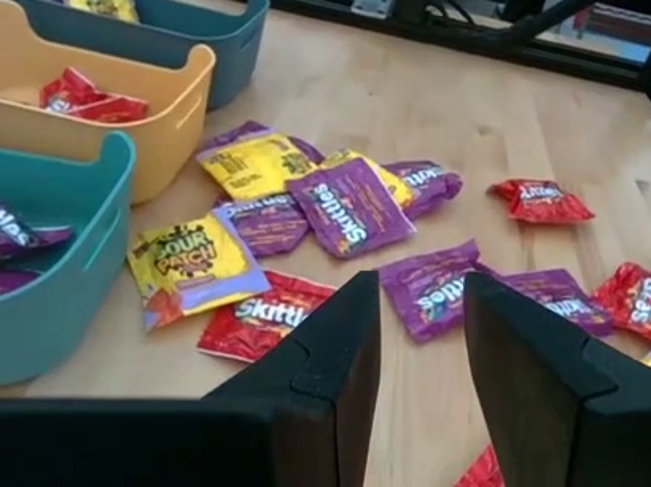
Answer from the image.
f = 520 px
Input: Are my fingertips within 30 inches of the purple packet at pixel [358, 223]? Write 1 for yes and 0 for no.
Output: 1
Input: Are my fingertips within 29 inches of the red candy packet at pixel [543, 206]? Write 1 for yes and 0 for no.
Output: 1
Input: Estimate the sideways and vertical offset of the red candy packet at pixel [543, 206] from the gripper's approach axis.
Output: right by 5.1 inches and down by 3.9 inches
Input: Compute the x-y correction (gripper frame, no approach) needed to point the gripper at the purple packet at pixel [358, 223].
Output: left by 1.2 inches and down by 3.6 inches
